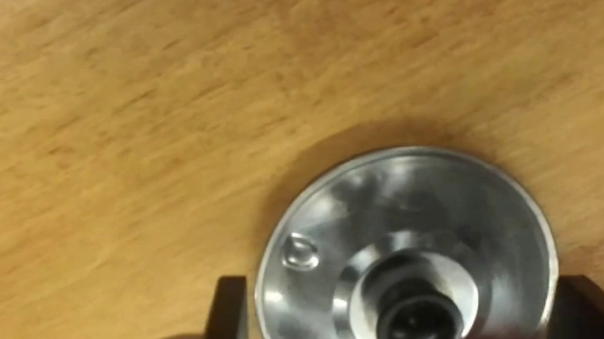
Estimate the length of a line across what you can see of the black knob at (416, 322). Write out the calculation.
Actual size ≈ 2.3 cm
Edge pixels: (378, 318), (461, 327)
Apparent size = √((461 - 378)² + (327 - 318)²) = 83 px
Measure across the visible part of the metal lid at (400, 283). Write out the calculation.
Actual size ≈ 8.8 cm
Edge pixels: (261, 330), (550, 234)
Apparent size = √((550 - 261)² + (330 - 234)²) = 305 px
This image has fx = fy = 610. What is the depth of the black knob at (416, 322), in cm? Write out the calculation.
Depth = focal length · actual size / apparent size = 610 · 2.3 / 83 = 16.9 cm
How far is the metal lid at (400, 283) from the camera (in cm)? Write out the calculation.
Depth = focal length · actual size / apparent size = 610 · 8.8 / 305 = 17.6 cm
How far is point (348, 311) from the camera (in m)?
0.178
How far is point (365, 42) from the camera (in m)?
0.166
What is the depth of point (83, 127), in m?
0.171
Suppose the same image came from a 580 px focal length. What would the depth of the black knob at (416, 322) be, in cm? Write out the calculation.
Depth = focal length · actual size / apparent size = 580 · 2.3 / 83 = 16.1 cm
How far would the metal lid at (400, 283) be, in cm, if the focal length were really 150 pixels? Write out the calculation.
Depth = focal length · actual size / apparent size = 150 · 8.8 / 305 = 4.3 cm
